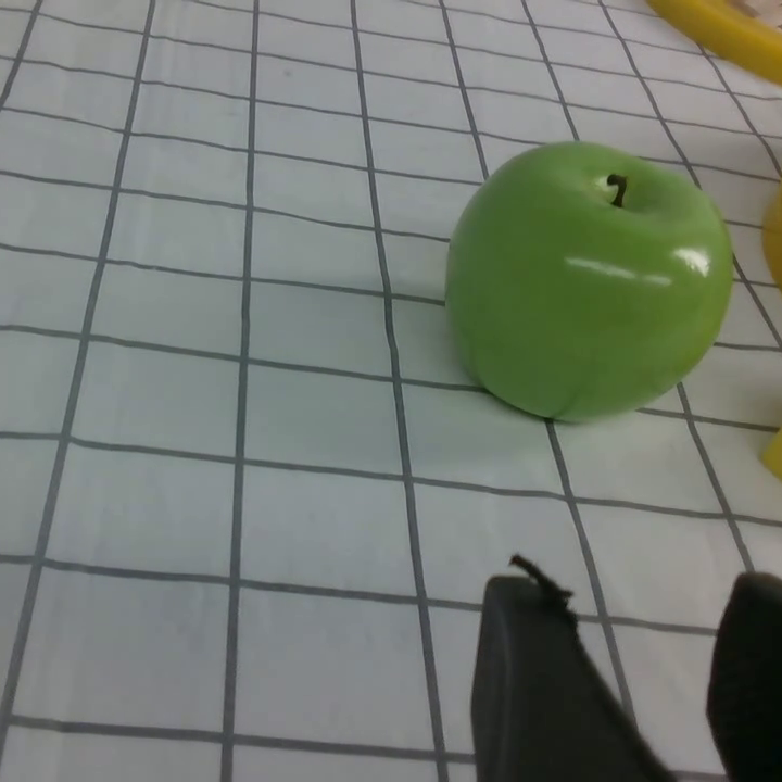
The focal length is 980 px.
I'd like to know the width of the green apple. Give it in cm. Format: JSON
=> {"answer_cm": 7.8}
